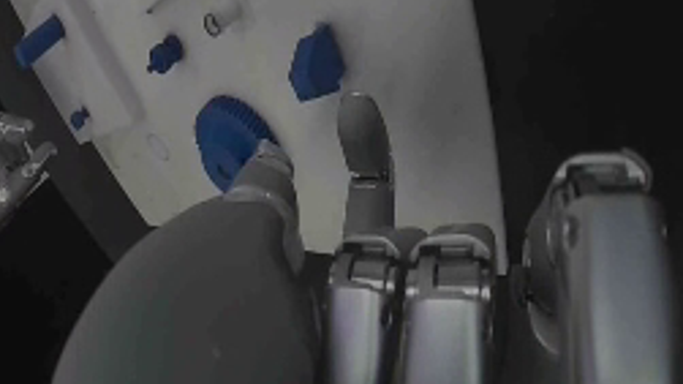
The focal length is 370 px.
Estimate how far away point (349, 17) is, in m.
0.139
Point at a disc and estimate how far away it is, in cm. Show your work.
Pixel: (232, 140)
Edge pixels: (202, 160), (255, 109)
Size in the image = √((255 − 202)² + (160 − 109)²) = 74 px
Physical size ≈ 4.1 cm
Depth = focal length × physical size ÷ size in the image = 370 × 4.1 ÷ 74 = 20.5 cm
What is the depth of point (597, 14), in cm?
9.6
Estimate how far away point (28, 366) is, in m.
0.957
